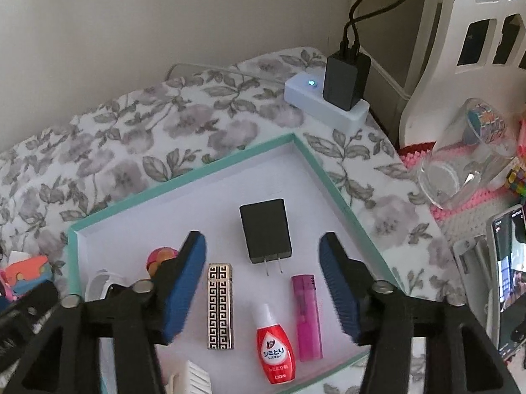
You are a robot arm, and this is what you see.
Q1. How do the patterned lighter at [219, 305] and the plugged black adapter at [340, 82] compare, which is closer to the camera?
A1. patterned lighter

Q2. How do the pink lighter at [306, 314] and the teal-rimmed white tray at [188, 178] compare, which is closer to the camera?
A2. pink lighter

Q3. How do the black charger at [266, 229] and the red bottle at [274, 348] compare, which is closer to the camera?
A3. red bottle

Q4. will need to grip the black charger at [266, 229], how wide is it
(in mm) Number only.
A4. 39

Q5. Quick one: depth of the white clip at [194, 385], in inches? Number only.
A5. 5.6

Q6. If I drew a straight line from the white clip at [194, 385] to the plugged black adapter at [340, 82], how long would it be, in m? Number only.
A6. 0.331

